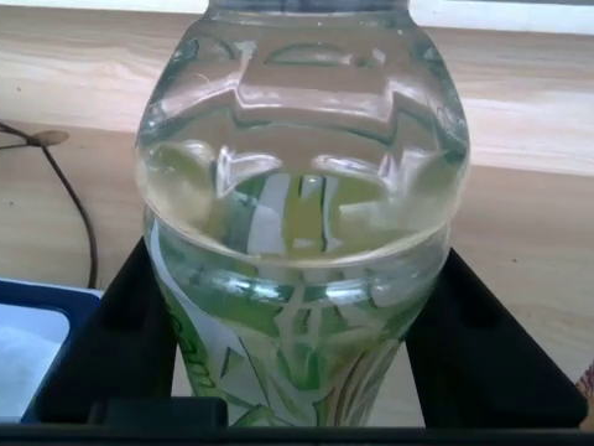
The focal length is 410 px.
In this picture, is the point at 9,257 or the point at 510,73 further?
the point at 510,73

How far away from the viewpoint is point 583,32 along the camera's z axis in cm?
30.5

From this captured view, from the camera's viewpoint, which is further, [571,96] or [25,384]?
[571,96]

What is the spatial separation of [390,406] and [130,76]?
43.4 centimetres

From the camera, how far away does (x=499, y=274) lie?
329 mm

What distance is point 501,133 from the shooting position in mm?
442

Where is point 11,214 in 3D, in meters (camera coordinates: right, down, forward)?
(-0.265, -0.007, 0.349)

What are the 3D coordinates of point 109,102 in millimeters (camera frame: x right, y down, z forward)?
(-232, -150, 478)

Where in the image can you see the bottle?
[302, 211]

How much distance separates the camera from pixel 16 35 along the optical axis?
0.440 meters

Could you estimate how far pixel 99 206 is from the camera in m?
0.368

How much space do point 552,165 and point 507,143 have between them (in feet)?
0.181

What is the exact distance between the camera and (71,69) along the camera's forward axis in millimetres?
459

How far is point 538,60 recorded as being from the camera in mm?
396

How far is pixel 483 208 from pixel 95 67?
44.9 centimetres

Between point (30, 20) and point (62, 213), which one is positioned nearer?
point (62, 213)

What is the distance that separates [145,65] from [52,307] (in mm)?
352

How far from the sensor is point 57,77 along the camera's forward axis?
466 mm
